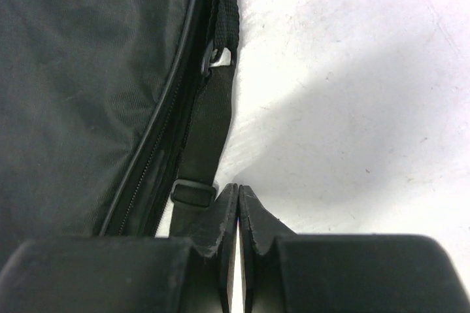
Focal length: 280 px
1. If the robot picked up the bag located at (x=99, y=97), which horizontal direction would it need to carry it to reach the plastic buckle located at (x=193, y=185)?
right
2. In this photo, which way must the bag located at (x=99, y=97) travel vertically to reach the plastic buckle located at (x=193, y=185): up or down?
down
